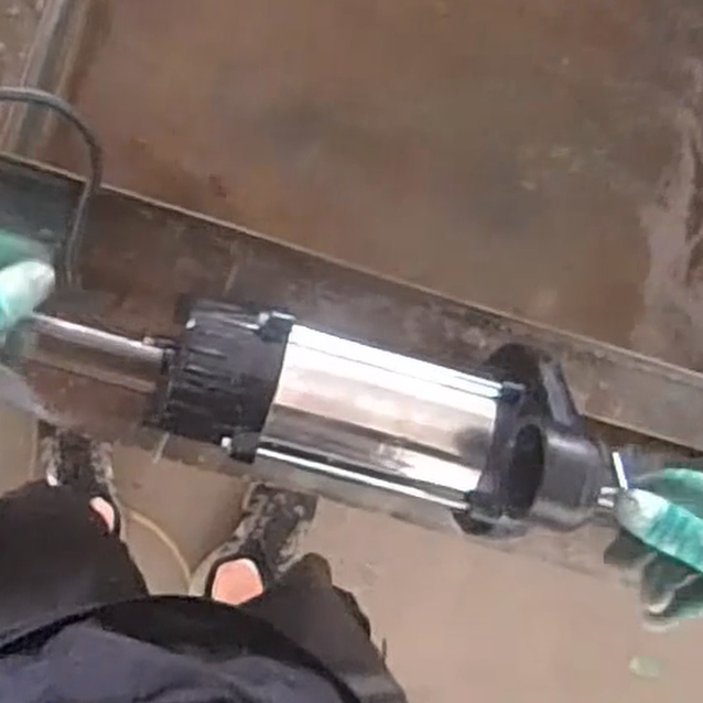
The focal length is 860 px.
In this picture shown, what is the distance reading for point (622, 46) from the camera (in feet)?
2.585

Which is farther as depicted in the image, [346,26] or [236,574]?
[236,574]

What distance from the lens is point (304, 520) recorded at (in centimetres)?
133.1

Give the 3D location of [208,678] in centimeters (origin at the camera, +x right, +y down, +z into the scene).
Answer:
(-7.1, 15.7, 42.7)

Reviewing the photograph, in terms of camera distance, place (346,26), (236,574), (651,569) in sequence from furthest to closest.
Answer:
(236,574) > (346,26) > (651,569)

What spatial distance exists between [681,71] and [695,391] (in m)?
0.322

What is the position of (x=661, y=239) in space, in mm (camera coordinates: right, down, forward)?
(260, -98, 737)

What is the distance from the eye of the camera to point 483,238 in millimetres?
785

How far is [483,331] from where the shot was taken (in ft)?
1.971

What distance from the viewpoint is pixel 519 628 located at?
1421 millimetres

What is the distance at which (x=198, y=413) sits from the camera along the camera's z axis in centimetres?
48.1

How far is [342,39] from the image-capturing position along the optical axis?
0.755 meters

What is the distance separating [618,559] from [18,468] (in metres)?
0.948

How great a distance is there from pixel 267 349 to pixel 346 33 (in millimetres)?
397

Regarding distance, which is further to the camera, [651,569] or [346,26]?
[346,26]

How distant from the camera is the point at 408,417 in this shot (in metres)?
0.502

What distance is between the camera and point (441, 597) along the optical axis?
4.523ft

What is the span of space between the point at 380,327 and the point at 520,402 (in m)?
0.117

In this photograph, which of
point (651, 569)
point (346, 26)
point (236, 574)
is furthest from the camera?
point (236, 574)

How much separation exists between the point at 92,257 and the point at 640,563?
1.328ft

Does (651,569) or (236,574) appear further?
(236,574)

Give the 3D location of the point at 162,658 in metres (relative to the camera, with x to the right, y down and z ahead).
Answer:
(-0.095, 0.150, 0.434)

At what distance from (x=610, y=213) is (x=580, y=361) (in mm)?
192
